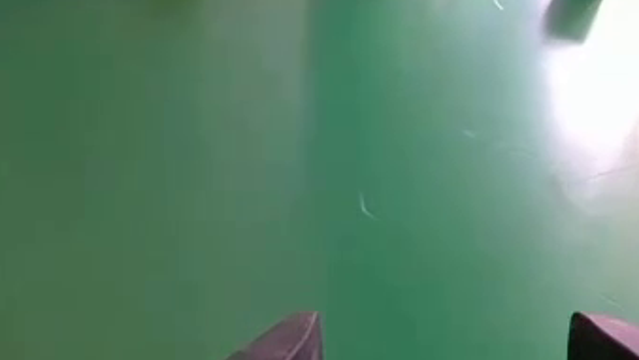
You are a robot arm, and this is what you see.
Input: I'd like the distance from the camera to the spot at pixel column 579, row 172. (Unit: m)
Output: 0.320 meters
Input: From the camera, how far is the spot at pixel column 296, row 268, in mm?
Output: 259 millimeters
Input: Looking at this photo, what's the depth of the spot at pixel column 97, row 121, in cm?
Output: 30.2 centimeters
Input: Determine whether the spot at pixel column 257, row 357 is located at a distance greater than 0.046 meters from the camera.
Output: yes
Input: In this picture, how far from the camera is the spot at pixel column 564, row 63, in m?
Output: 0.387 meters
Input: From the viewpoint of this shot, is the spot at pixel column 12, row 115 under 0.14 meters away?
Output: no
